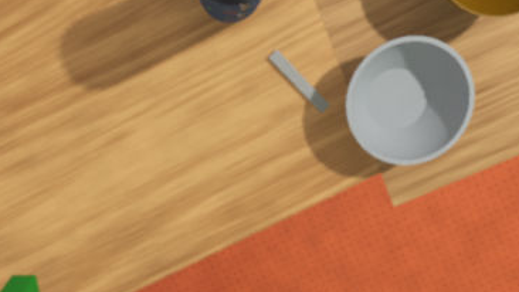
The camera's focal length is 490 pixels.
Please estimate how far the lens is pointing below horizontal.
Around 80°.

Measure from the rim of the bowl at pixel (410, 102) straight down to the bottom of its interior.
Around 32 mm.

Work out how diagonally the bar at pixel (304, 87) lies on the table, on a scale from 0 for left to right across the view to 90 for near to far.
Around 46°.

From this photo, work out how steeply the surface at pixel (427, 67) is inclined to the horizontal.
Around 48°.

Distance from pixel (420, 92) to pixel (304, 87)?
Around 100 mm.

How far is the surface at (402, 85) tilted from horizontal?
Around 0°.

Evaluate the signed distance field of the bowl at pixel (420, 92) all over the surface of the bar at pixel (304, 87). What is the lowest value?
Around 21 mm.

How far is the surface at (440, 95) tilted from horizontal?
Around 48°.

